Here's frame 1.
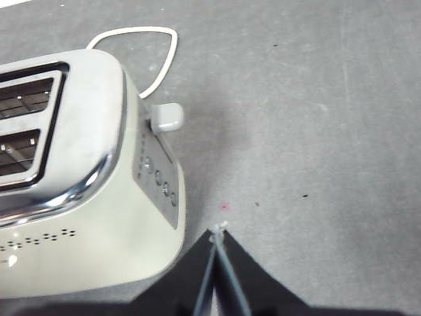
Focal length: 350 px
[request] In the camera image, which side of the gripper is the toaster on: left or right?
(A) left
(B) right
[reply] A
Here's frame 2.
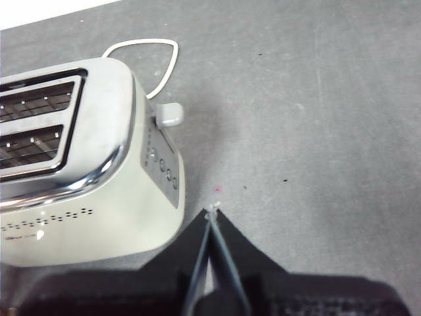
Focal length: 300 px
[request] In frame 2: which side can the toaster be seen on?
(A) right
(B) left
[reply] B
